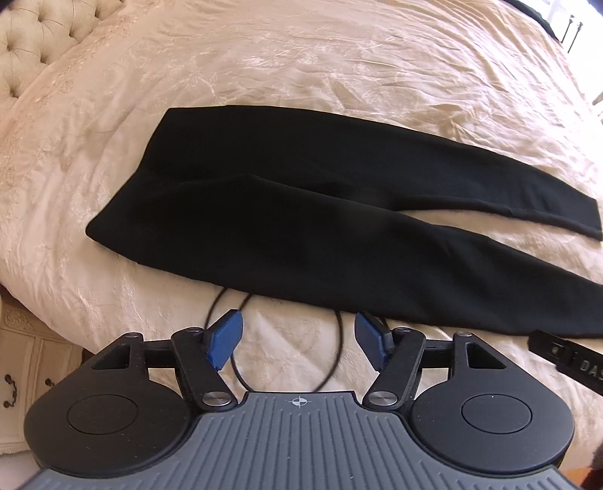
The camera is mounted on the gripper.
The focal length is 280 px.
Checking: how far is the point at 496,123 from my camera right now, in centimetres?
40.7
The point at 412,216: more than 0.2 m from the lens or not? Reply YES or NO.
YES
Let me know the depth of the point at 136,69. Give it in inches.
20.5
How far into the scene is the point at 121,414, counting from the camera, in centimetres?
4.8
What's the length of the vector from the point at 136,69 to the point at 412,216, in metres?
0.738
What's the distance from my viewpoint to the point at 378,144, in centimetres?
38.5
